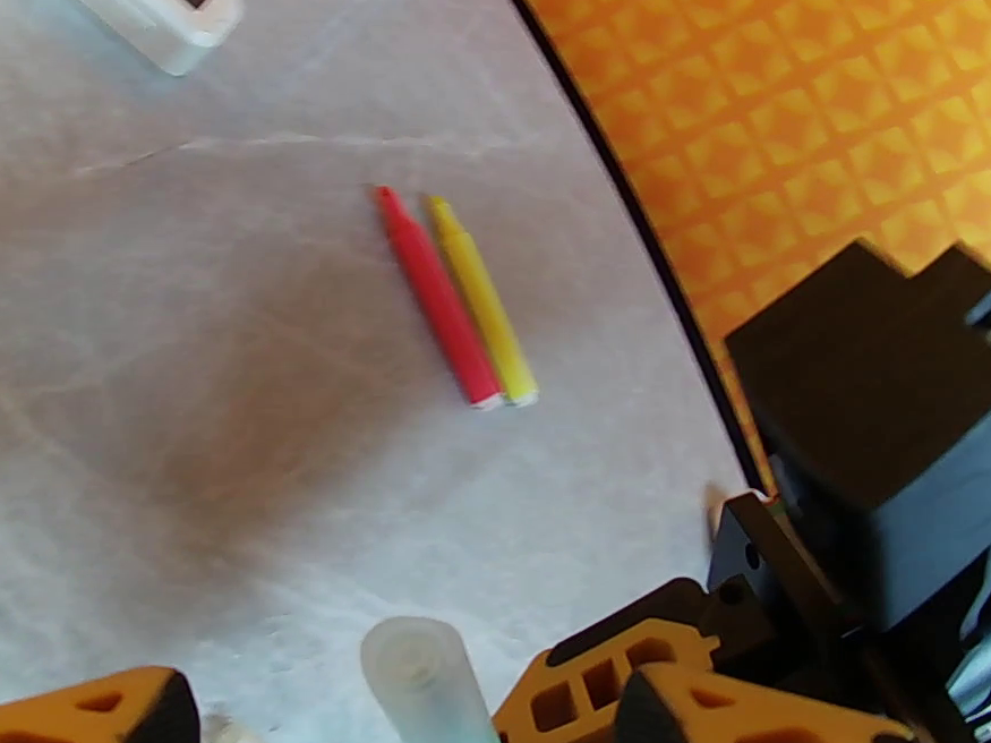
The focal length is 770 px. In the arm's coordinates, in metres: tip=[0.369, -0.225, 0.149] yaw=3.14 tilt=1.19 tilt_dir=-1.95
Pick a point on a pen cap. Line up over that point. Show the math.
Pen cap: pixel (415, 660)
Where the gripper would land: (15, 682)
Offset right in the image ~ 0.015 m
Offset up in the image ~ 0.003 m
Image right, in the arm's axes = (cos(yaw), sin(yaw)) = (cos(3.14), sin(3.14)) = (-1.000, 0.002)
Image up, in the arm's axes = (-sin(yaw), cos(yaw)) = (-0.002, -1.000)
Move = offset right * image right + offset up * image up = 0.015 * (-1.000, 0.002) + 0.003 * (-0.002, -1.000) = (-0.015, -0.003) m
Target = tip + move = (0.369, -0.225) + (-0.015, -0.003) = (0.354, -0.228) m
Distance to move = sqrt((-0.015)**2 + (-0.003)**2) = 0.015 m
Lined up already (within 0.02 m)? 0.015 < 0.02, so yes
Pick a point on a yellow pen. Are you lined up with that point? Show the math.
Yellow pen: pixel (464, 262)
Where the gripper would land: (15, 682)
Offset right in the image ~ 0.192 m
Offset up in the image ~ 0.229 m
Image right, in the arm's axes = (cos(yaw), sin(yaw)) = (cos(3.14), sin(3.14)) = (-1.000, 0.002)
Image up, in the arm's axes = (-sin(yaw), cos(yaw)) = (-0.002, -1.000)
Move = offset right * image right + offset up * image up = 0.192 * (-1.000, 0.002) + 0.229 * (-0.002, -1.000) = (-0.192, -0.229) m
Target = tip + move = (0.369, -0.225) + (-0.192, -0.229) = (0.177, -0.454) m
Distance to move = sqrt((-0.192)**2 + (-0.229)**2) = 0.299 m
Lined up (within 0.02 m)? 0.299 >= 0.02, so no
